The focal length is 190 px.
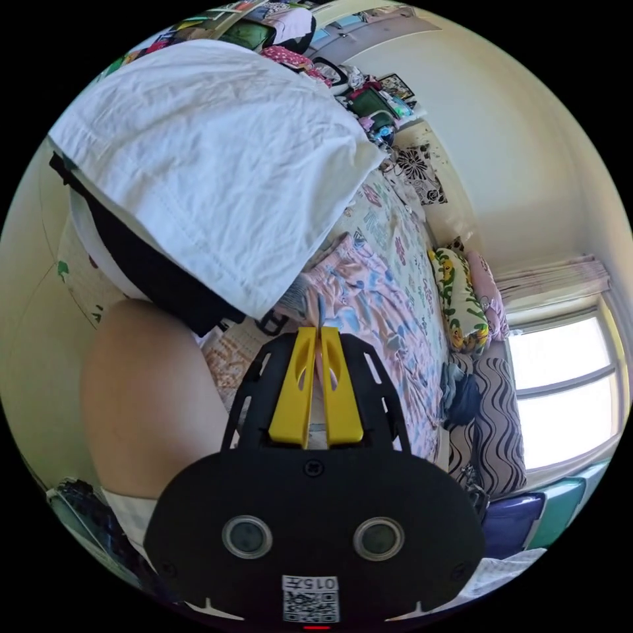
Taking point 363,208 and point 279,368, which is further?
point 363,208

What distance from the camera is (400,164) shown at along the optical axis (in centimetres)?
114.3

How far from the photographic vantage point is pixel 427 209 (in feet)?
4.910

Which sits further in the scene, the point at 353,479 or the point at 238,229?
the point at 238,229

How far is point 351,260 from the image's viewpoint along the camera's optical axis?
377mm

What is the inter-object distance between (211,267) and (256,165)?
0.218 feet

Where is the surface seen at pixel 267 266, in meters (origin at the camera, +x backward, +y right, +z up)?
(-0.121, -0.036, 0.039)

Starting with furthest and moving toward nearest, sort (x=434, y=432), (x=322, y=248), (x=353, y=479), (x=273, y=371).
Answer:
(x=434, y=432), (x=322, y=248), (x=273, y=371), (x=353, y=479)

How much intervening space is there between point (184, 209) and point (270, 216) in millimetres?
55

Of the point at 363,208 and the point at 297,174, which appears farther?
the point at 363,208

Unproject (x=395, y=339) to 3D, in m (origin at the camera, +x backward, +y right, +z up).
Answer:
(-0.435, 0.191, -0.041)

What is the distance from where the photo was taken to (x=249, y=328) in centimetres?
20.6

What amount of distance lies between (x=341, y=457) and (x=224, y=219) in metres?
0.120

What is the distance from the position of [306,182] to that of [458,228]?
90.53 inches

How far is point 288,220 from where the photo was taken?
120 mm

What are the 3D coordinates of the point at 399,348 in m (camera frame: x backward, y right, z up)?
(-0.443, 0.204, -0.065)

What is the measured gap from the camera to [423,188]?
1248 mm

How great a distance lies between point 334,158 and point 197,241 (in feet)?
0.442

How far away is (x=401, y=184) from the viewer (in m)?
1.136

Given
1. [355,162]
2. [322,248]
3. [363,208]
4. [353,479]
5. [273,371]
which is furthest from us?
[363,208]

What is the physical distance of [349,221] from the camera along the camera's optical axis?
1.385ft

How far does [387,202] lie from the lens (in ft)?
2.550

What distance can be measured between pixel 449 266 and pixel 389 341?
4.411ft
